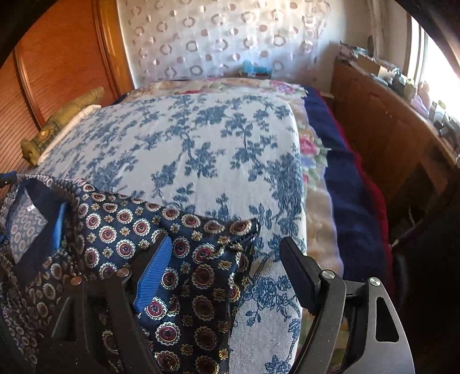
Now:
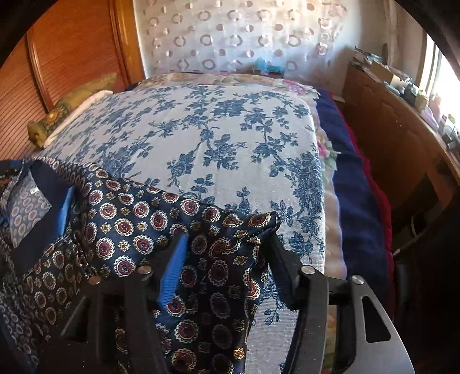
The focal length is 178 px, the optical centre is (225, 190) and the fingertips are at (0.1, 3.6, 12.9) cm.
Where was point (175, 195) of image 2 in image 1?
[158, 205]
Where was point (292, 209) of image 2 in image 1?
[271, 212]
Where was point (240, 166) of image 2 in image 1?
[219, 173]
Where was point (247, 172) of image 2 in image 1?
[226, 178]
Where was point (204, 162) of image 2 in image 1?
[186, 172]
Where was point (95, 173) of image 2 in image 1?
[82, 187]
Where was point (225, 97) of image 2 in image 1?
[207, 105]
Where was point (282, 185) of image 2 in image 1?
[261, 188]
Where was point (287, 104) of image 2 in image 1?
[268, 106]
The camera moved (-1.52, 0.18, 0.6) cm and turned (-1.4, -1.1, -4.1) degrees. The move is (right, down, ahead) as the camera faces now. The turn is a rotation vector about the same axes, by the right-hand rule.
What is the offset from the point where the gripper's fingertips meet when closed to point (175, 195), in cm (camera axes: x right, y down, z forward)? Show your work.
In image 1: (158, 205)
Lens distortion: too large to triangulate
Estimated depth ≈ 13.6 cm
Right of the camera = (x − centre x) × depth / focal length = (175 − 225) × 13.6 / 178 = -3.8 cm
Down from the camera = (y − centre y) × depth / focal length = (195 − 190) × 13.6 / 178 = 0.4 cm
Offset = (right, down, depth) − fingertips = (-3.8, 0.4, 13.6) − (0.1, 3.6, 12.9) = (-3.9, -3.2, 0.7) cm
Would the fingertips close on that exact spot? no
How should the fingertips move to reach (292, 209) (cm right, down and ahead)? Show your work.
In image 1: (271, 212)
Lens distortion: too large to triangulate
Estimated depth ≈ 13.9 cm
Right of the camera ≈ 5.6 cm
Down from the camera ≈ 1.6 cm
Offset = (right, down, depth) − fingertips = (5.6, 1.6, 13.9) − (0.1, 3.6, 12.9) = (5.5, -2.0, 1.0) cm
Would the fingertips close on that exact spot? no
